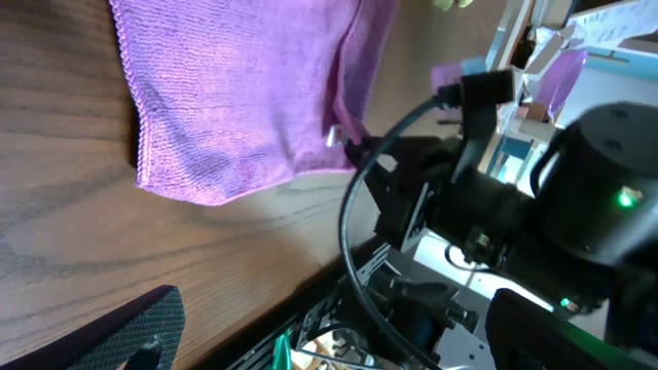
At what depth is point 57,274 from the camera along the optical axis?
16.0 cm

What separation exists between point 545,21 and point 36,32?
1.400 m

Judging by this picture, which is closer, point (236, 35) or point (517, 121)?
point (236, 35)

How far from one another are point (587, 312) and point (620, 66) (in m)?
2.924

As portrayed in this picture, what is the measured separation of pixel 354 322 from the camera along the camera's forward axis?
45.8cm

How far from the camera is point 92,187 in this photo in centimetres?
15.7

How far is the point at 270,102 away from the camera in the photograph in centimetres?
23.5

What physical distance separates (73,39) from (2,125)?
41 mm

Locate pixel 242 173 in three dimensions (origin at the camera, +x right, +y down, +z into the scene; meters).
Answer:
(-0.064, -0.009, 0.238)

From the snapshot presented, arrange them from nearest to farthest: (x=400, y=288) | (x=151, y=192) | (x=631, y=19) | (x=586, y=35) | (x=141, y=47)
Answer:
(x=141, y=47), (x=151, y=192), (x=400, y=288), (x=631, y=19), (x=586, y=35)

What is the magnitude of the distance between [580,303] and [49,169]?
0.886 feet

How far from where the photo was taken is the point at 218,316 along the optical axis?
29.0 cm

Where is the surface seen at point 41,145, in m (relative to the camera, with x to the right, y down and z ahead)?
(-0.118, -0.016, 0.134)

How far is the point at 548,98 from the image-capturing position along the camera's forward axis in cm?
157.3

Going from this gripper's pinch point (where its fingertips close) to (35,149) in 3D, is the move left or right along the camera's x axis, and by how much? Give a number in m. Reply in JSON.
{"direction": "left", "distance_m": 0.119}

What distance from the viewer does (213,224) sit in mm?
238

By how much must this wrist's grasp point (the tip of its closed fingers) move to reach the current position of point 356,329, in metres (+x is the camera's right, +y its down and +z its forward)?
(0.034, 0.162, 0.359)

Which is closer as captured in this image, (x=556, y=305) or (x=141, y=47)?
(x=141, y=47)

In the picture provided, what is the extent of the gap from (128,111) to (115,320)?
0.392 ft

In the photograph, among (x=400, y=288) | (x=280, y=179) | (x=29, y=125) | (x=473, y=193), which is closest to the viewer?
(x=29, y=125)

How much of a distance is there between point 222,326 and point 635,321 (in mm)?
292

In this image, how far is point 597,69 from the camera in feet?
8.517

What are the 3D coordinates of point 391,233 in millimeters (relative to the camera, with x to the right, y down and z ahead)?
(41, 33, 230)

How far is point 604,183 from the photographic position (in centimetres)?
14.2

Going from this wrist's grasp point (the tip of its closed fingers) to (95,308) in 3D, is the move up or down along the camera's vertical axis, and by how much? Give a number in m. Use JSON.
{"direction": "down", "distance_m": 0.035}

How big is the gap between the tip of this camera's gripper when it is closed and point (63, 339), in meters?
0.060

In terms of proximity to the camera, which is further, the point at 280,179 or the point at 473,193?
the point at 280,179
